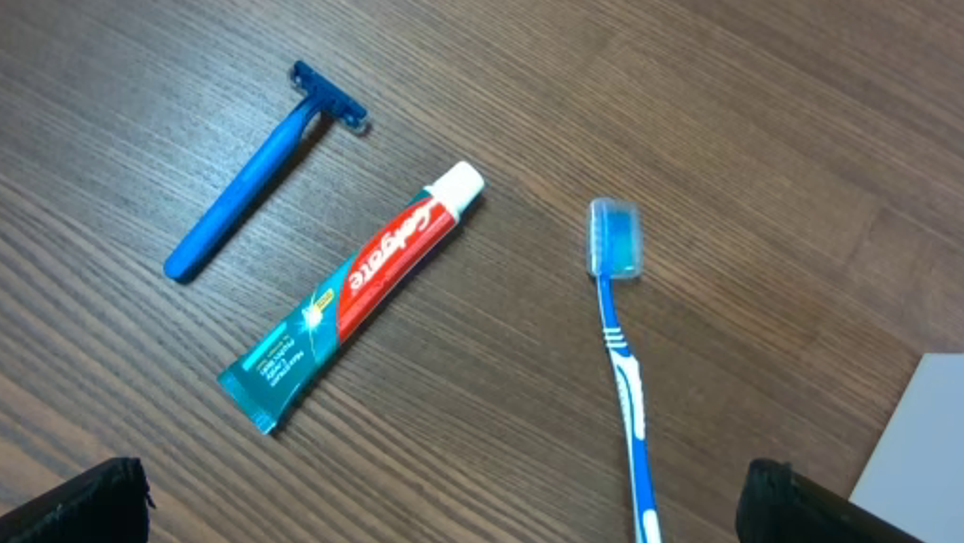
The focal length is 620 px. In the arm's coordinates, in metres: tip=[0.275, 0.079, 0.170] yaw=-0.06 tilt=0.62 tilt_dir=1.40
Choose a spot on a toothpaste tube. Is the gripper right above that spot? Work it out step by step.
Toothpaste tube: pixel (276, 371)
Where the gripper would land: (408, 412)
Error right in the picture ≈ -0.057 m
Error up in the picture ≈ 0.017 m
Picture right, in the arm's axes = (cos(yaw), sin(yaw)) = (cos(-0.06), sin(-0.06)) = (0.998, -0.060)
Picture up, in the arm's axes = (-sin(yaw), cos(yaw)) = (0.060, 0.998)
Move = error right * picture right + error up * picture up = -0.057 * (0.998, -0.060) + 0.017 * (0.060, 0.998) = (-0.056, 0.020) m
Goal = tip + move = (0.275, 0.079) + (-0.056, 0.020) = (0.219, 0.099) m
Distance to move = sqrt((-0.056)^2 + 0.020^2) = 0.059 m
Lined up (within 0.02 m)? 0.059 >= 0.02, so no
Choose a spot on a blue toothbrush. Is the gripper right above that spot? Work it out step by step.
Blue toothbrush: pixel (611, 213)
Where the gripper would land: (408, 412)
Error right in the picture ≈ 0.091 m
Error up in the picture ≈ 0.091 m
Picture right, in the arm's axes = (cos(yaw), sin(yaw)) = (cos(-0.06), sin(-0.06)) = (0.998, -0.060)
Picture up, in the arm's axes = (-sin(yaw), cos(yaw)) = (0.060, 0.998)
Move = error right * picture right + error up * picture up = 0.091 * (0.998, -0.060) + 0.091 * (0.060, 0.998) = (0.096, 0.085) m
Goal = tip + move = (0.275, 0.079) + (0.096, 0.085) = (0.371, 0.164) m
Distance to move = sqrt(0.096^2 + 0.085^2) = 0.128 m
Lined up (within 0.02 m)? 0.128 >= 0.02, so no
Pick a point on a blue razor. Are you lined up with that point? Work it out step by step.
Blue razor: pixel (329, 101)
Where the gripper would land: (408, 412)
Error right in the picture ≈ -0.040 m
Error up in the picture ≈ 0.138 m
Picture right, in the arm's axes = (cos(yaw), sin(yaw)) = (cos(-0.06), sin(-0.06)) = (0.998, -0.060)
Picture up, in the arm's axes = (-sin(yaw), cos(yaw)) = (0.060, 0.998)
Move = error right * picture right + error up * picture up = -0.040 * (0.998, -0.060) + 0.138 * (0.060, 0.998) = (-0.032, 0.140) m
Goal = tip + move = (0.275, 0.079) + (-0.032, 0.140) = (0.243, 0.219) m
Distance to move = sqrt((-0.032)^2 + 0.140^2) = 0.144 m
Lined up (within 0.02 m)? 0.144 >= 0.02, so no
